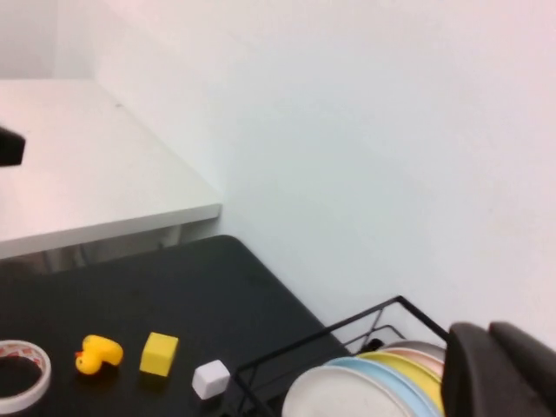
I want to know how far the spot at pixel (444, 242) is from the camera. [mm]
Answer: 666 millimetres
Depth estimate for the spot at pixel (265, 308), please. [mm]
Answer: 809 millimetres
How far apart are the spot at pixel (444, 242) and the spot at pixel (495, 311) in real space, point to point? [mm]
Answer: 100 millimetres
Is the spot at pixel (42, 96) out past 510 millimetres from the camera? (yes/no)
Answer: yes
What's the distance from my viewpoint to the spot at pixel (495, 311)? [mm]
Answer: 639 millimetres
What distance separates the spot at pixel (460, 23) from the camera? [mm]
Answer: 592 millimetres
